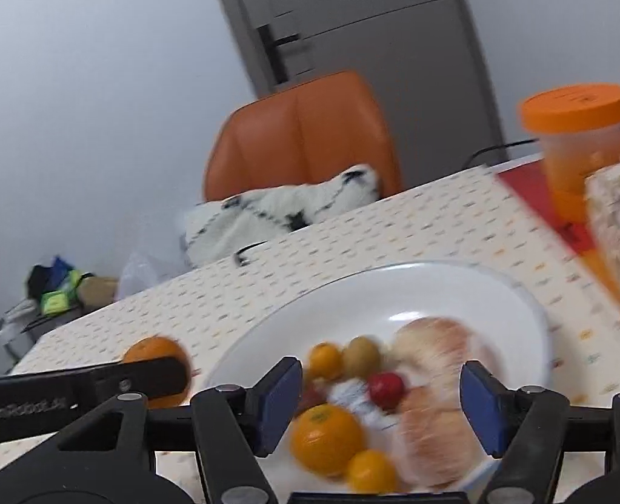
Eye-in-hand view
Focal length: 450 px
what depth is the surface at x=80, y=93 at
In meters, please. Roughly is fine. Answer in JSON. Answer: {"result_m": 1.6}
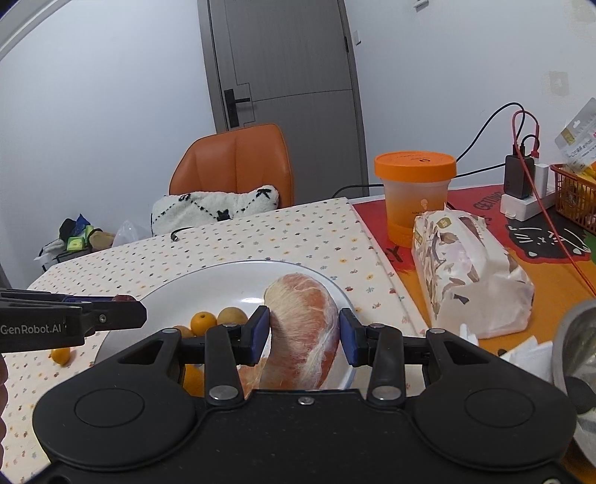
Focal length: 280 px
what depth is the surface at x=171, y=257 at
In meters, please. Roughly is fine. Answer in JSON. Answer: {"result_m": 0.4}
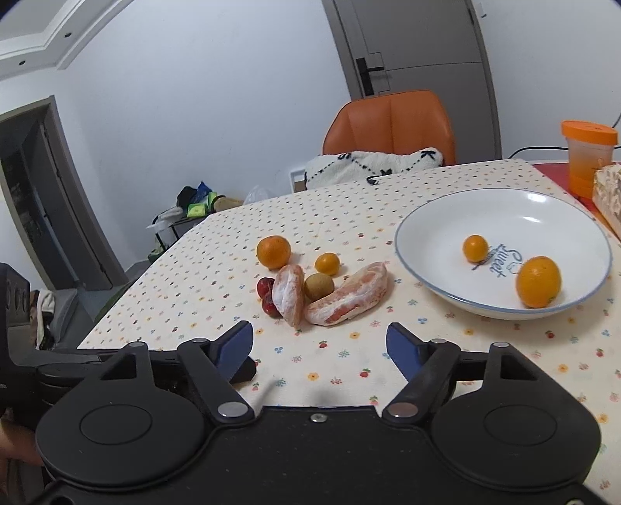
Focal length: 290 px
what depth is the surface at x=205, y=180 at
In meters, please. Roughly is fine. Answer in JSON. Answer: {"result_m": 1.9}
